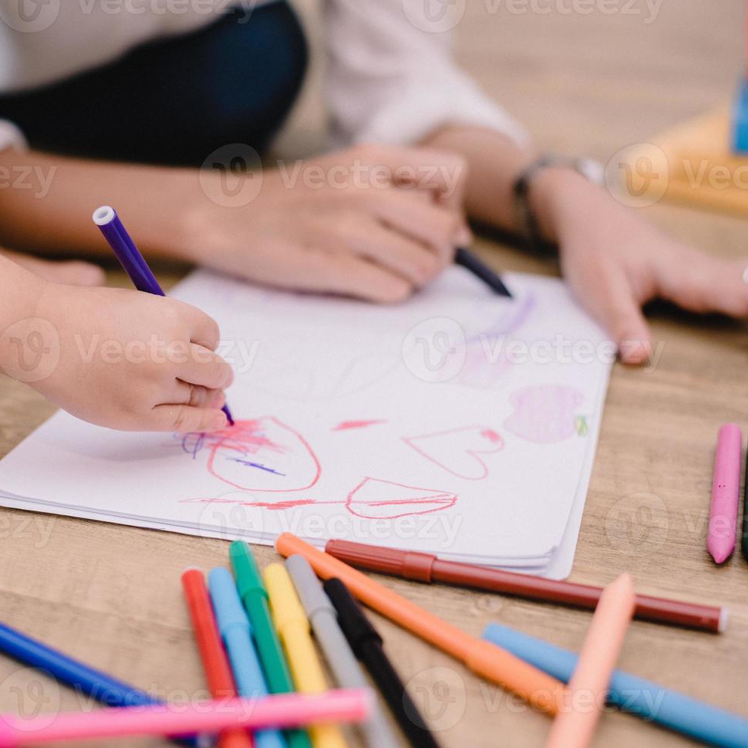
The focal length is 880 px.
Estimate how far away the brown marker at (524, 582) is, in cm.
33.4
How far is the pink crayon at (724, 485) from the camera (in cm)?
38.0
